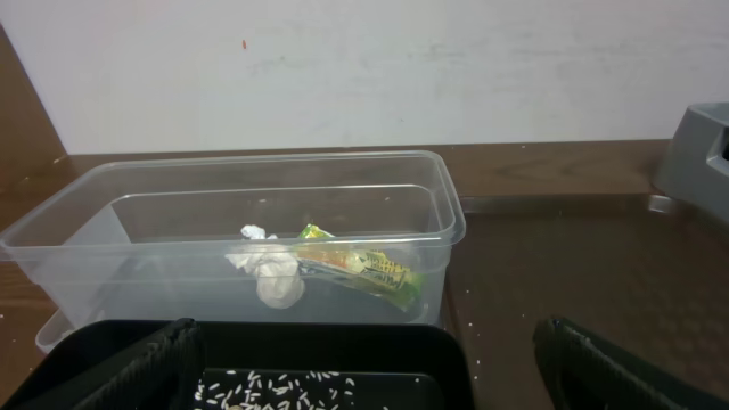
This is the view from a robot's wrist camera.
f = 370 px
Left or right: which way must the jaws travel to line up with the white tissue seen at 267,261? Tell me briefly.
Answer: left
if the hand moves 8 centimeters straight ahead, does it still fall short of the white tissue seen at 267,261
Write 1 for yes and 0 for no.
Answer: 1
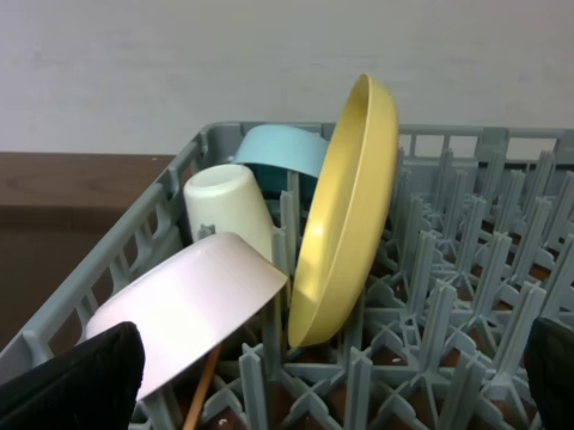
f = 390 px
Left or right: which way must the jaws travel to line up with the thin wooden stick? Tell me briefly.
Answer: left
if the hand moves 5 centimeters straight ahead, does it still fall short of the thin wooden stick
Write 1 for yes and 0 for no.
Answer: 1
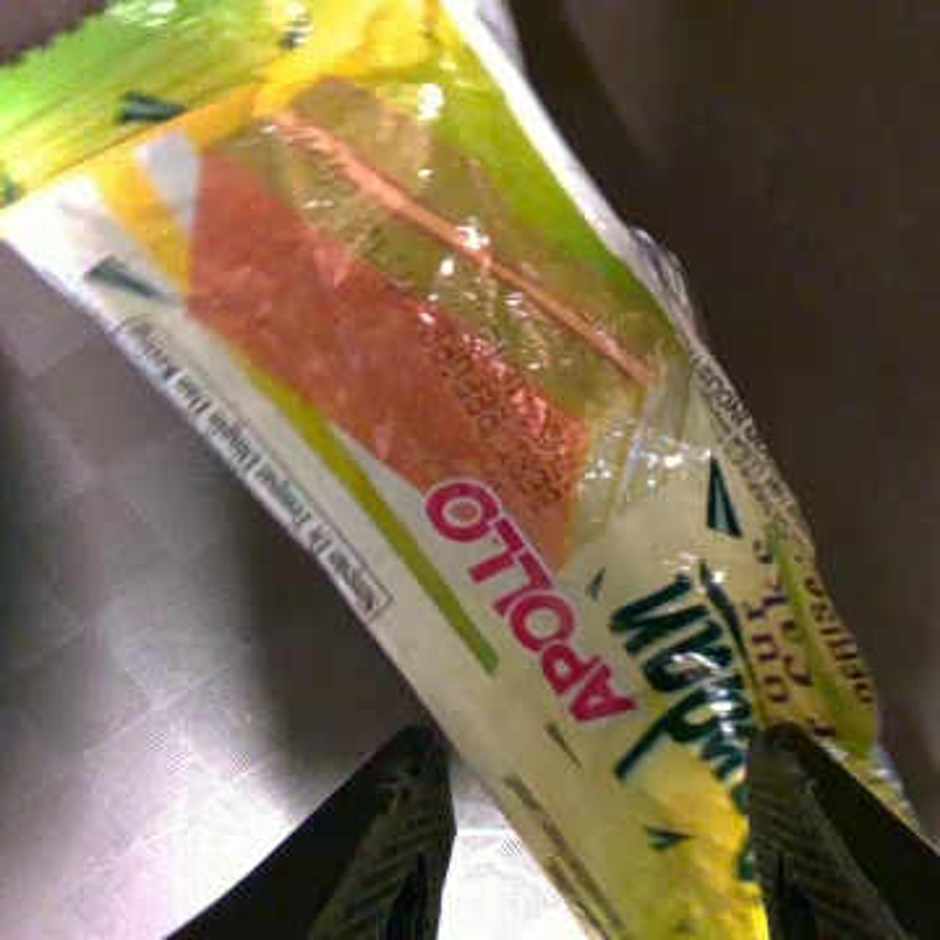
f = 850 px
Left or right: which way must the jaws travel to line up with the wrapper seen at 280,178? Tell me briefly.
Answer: left
